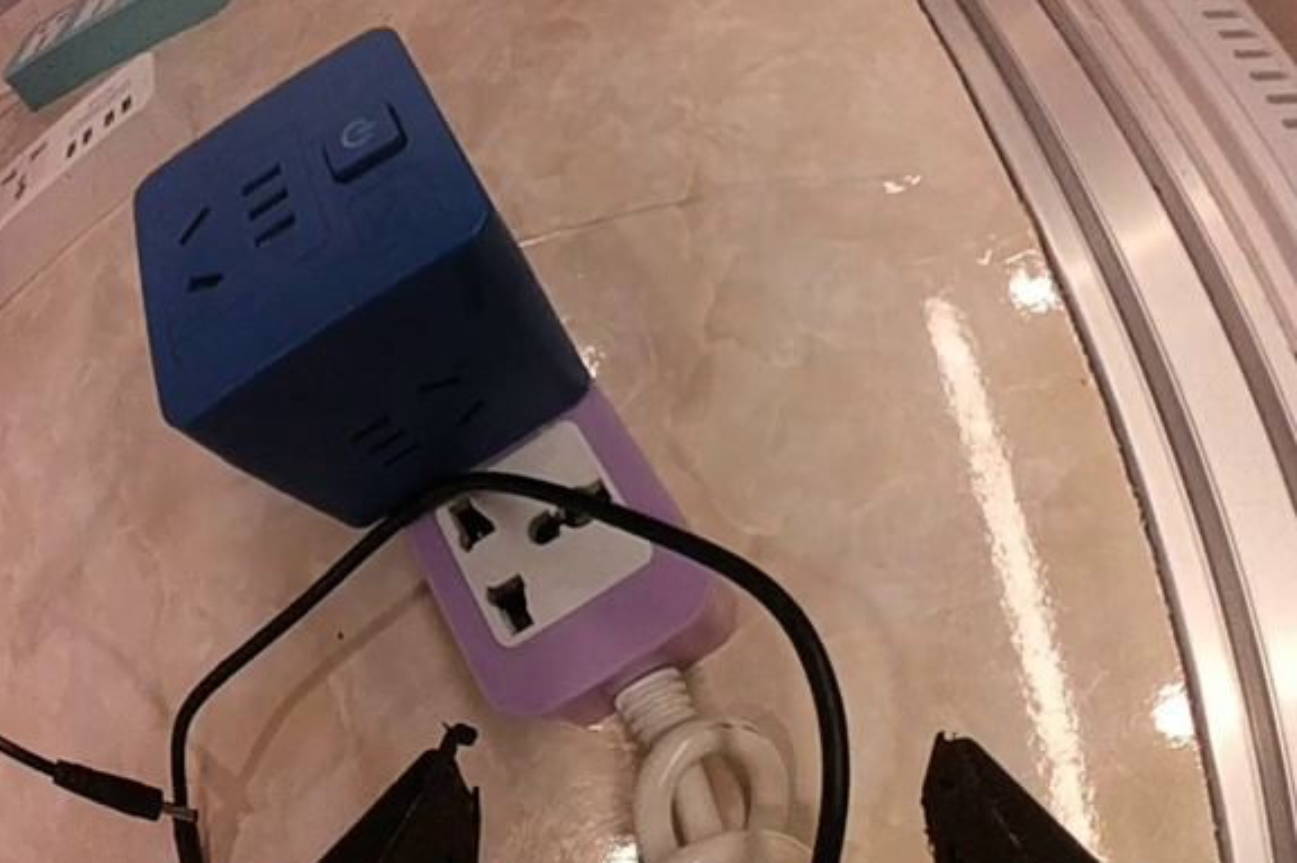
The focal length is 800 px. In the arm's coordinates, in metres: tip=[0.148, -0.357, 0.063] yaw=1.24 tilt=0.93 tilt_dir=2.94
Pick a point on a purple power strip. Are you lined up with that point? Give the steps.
Purple power strip: at (668, 614)
Going straight down, the gripper lands at: (746, 774)
Error right in the picture ≈ -0.010 m
Error up in the picture ≈ 0.028 m
Picture right, in the arm's axes = (cos(yaw), sin(yaw)) = (cos(1.24), sin(1.24)) = (0.325, 0.946)
Picture up, in the arm's axes = (-sin(yaw), cos(yaw)) = (-0.946, 0.325)
Move = error right * picture right + error up * picture up = -0.010 * (0.325, 0.946) + 0.028 * (-0.946, 0.325) = (-0.030, 0.000) m
New position = tip + move = (0.148, -0.357) + (-0.030, 0.000) = (0.118, -0.357) m
Distance to move = sqrt((-0.030)^2 + 0.000^2) = 0.030 m
Lined up (within 0.02 m)? 0.030 >= 0.02, so no
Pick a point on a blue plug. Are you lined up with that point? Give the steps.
Blue plug: at (358, 335)
Going straight down, the gripper lands at: (746, 774)
Error right in the picture ≈ -0.044 m
Error up in the picture ≈ 0.059 m
Picture right, in the arm's axes = (cos(yaw), sin(yaw)) = (cos(1.24), sin(1.24)) = (0.325, 0.946)
Picture up, in the arm's axes = (-sin(yaw), cos(yaw)) = (-0.946, 0.325)
Move = error right * picture right + error up * picture up = -0.044 * (0.325, 0.946) + 0.059 * (-0.946, 0.325) = (-0.070, -0.022) m
New position = tip + move = (0.148, -0.357) + (-0.070, -0.022) = (0.078, -0.379) m
Distance to move = sqrt((-0.070)^2 + (-0.022)^2) = 0.073 m
Lined up (within 0.02 m)? 0.073 >= 0.02, so no
